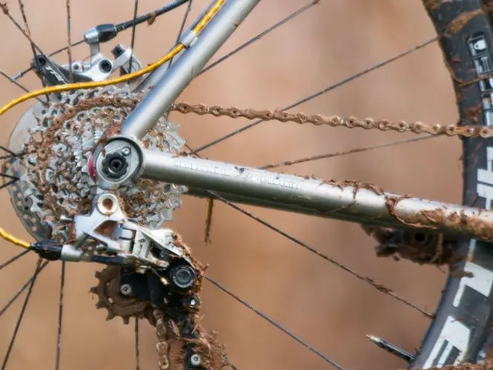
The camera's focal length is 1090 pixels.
Operator: How far back from the lens is the rear derailleur, in inches? A rough figure will do.
Robot: Around 32 inches.
Operator: how far apart the wheel spoke at (x=321, y=93) and the rear derailleur at (x=149, y=294)
(in inches) A rough figure will do.
Robot: Around 9 inches.
Operator: Give me the range from the camera to the wheel spoke at (x=321, y=93). (in inches) A rough figure will do.
Robot: Around 35 inches.
Operator: Quick one: depth of point (x=47, y=295), in inches? A rough figure will do.
Robot: Around 42 inches.
